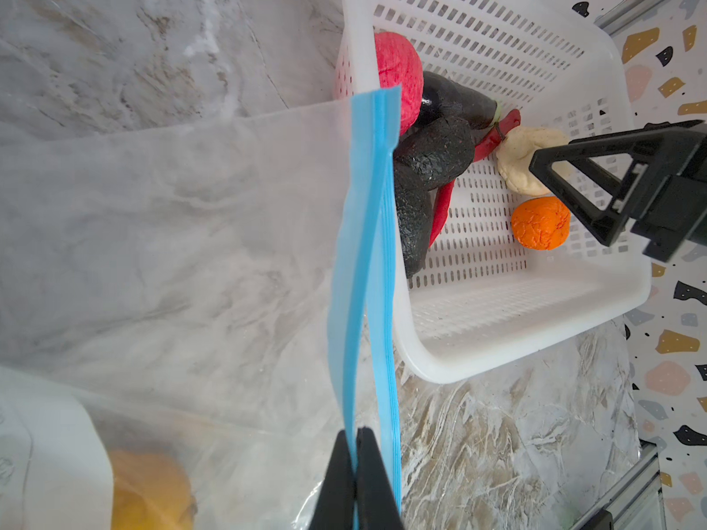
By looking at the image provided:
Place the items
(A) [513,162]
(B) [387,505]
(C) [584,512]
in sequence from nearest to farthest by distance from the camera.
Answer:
(B) [387,505], (A) [513,162], (C) [584,512]

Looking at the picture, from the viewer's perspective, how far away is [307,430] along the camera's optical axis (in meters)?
0.228

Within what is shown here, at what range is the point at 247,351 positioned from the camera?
214mm

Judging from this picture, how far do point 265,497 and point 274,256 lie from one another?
0.539 feet

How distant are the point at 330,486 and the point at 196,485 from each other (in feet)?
0.581

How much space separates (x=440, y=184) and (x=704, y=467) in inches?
26.99

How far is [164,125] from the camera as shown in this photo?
20.5 cm

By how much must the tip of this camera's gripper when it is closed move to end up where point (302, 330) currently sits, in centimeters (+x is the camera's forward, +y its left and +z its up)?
(14.4, 4.0, 0.6)

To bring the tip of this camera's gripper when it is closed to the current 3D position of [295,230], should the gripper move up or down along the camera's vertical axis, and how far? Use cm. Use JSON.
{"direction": "up", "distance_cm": 8.0}

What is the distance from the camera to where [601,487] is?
0.435 m

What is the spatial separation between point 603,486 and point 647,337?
27.4 centimetres

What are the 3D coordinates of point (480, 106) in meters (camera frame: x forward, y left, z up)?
(0.311, -0.129, 0.149)

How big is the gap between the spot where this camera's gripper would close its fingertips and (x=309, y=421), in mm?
155

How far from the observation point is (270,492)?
0.210 metres

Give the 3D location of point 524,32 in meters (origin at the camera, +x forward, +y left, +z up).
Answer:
(0.284, -0.157, 0.198)

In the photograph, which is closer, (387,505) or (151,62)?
(387,505)

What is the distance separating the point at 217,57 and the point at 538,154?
0.253m

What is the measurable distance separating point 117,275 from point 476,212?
0.343m

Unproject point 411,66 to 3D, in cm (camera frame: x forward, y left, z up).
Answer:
(22.6, -4.2, 13.5)

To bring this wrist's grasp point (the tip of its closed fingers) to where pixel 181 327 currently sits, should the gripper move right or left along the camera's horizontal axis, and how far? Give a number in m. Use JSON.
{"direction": "left", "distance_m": 0.113}

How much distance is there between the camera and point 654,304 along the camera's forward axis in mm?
540

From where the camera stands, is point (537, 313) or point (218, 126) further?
point (537, 313)

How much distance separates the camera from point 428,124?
0.894 ft

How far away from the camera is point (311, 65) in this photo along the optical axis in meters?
0.266

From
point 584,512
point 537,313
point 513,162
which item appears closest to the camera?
point 537,313

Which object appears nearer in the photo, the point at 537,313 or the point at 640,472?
the point at 537,313

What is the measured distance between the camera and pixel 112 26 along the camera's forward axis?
0.198m
